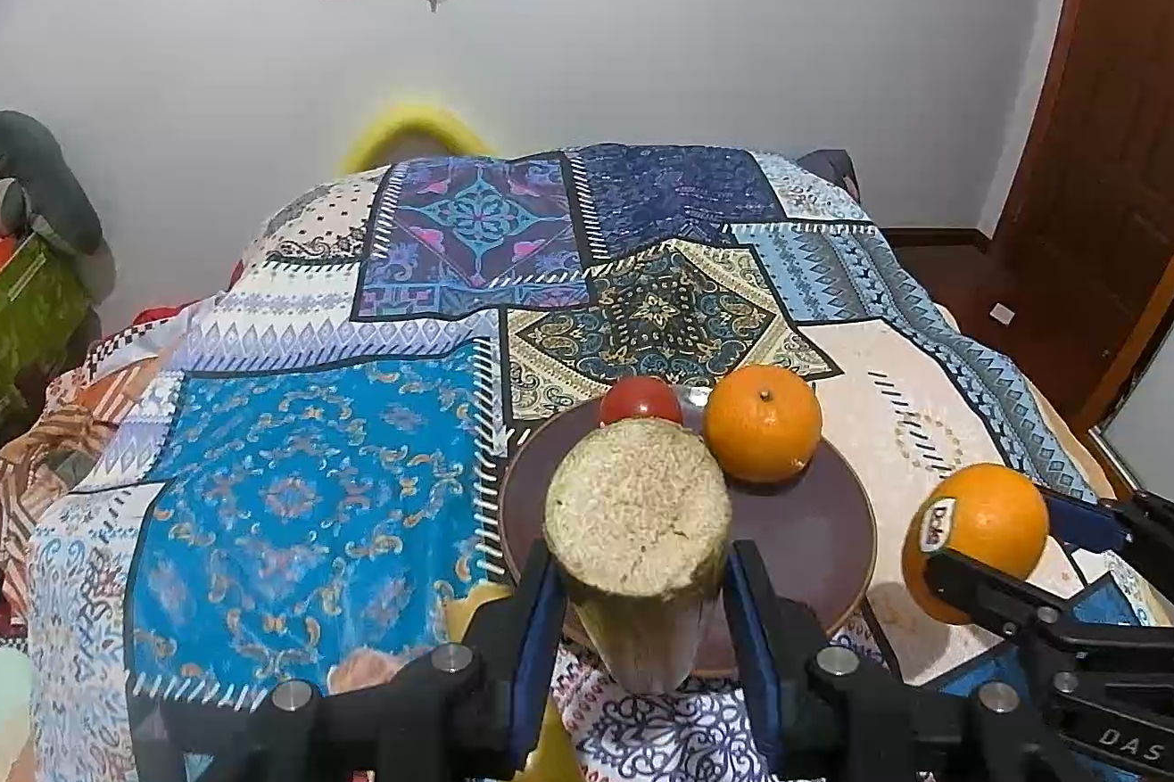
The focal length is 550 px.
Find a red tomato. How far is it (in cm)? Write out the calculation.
Position in the image: (634, 394)
Opposite edges: (602, 401), (677, 399)
Size in the image = √((677 − 602)² + (401 − 399)²) = 75 px
True size ≈ 4.1 cm
Depth = focal length × true size / size in the image = 550 × 4.1 / 75 = 30.1 cm
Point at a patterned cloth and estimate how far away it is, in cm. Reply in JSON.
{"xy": [287, 511], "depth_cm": 25.1}
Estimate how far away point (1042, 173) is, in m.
1.510
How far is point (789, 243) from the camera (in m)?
0.503
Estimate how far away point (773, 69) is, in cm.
121.5
